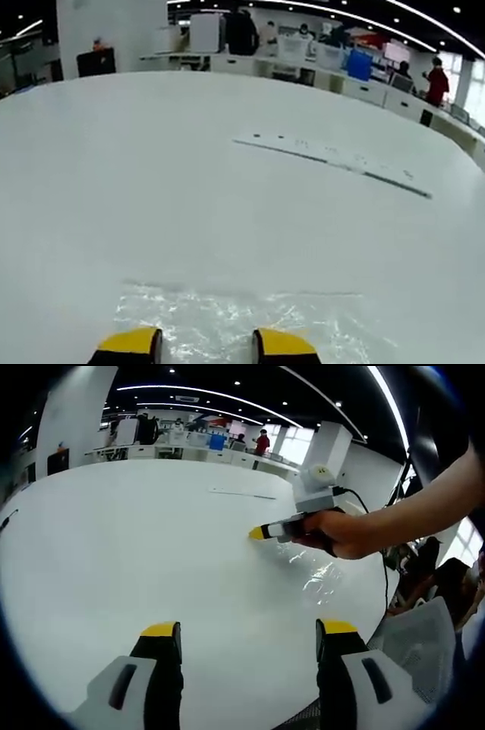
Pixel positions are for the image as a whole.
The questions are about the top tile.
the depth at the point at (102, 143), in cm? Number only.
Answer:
31.3
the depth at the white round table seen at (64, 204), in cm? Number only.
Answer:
19.4
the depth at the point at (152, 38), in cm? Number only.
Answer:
193.4
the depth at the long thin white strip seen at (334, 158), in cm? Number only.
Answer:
32.8
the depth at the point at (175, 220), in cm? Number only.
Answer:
19.4
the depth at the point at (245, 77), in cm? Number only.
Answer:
83.8
